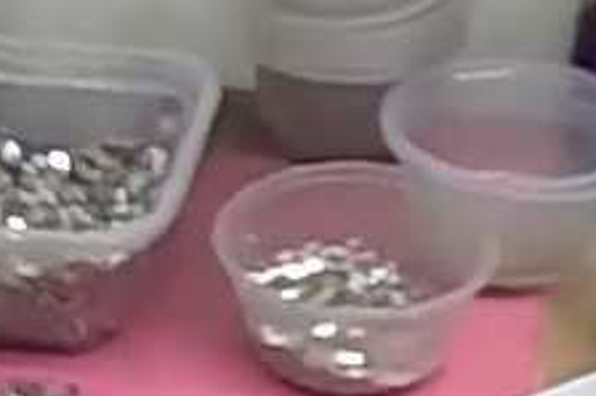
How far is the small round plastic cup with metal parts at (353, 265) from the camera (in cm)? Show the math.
Endpoints: (212, 249), (495, 249)
Real size: about 12.2 cm
Size in the image = 495 - 212 = 283 px
Focal length: about 1600 px
Distance = focal length * real size / size in the image = 1600 * 12.2 / 283 = 69.0 cm
